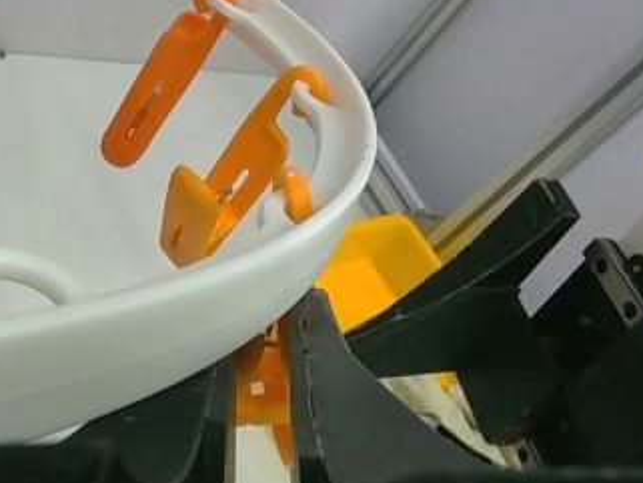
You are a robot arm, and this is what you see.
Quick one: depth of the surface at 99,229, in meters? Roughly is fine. ~0.66 meters
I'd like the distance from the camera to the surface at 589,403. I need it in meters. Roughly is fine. ~0.28 meters
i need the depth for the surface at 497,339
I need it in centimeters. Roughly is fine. ~32 centimeters
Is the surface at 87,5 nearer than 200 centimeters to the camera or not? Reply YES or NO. YES
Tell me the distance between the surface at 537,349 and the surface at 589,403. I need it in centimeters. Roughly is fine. ~3 centimeters
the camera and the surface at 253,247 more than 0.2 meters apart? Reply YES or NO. NO
